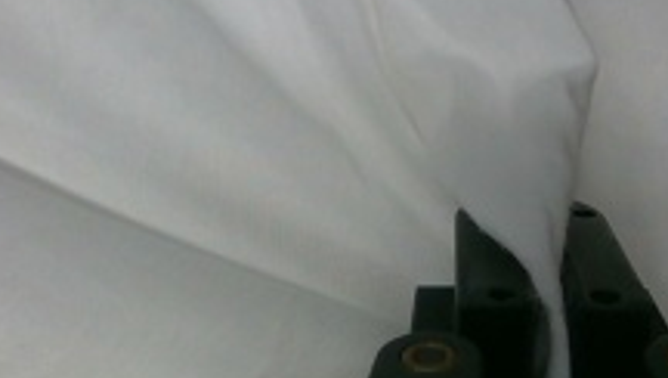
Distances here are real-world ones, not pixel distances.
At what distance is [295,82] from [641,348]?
99 mm

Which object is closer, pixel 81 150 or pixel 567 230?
pixel 567 230

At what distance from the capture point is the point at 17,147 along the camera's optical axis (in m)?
0.157

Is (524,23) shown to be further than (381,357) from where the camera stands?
Yes

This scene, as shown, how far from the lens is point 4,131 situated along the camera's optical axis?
159 millimetres

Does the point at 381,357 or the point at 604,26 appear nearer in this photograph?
the point at 381,357

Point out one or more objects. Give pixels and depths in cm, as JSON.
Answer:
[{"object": "cloth", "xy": [112, 85], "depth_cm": 16.1}]

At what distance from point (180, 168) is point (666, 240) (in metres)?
0.096

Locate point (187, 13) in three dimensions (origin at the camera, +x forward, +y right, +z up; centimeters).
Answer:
(16.9, -3.3, 4.1)

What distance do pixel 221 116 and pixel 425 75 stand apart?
0.045 m

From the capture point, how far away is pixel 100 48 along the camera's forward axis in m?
0.167

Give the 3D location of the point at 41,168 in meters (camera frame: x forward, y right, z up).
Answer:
(0.153, -0.060, 0.004)

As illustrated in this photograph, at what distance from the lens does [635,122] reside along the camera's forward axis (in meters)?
0.126

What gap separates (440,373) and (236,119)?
9.3 centimetres

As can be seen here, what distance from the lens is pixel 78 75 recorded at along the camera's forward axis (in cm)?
16.3

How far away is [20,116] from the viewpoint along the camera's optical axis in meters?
0.161

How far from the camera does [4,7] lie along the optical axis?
0.577 ft

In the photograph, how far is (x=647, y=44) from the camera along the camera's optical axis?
0.451 ft
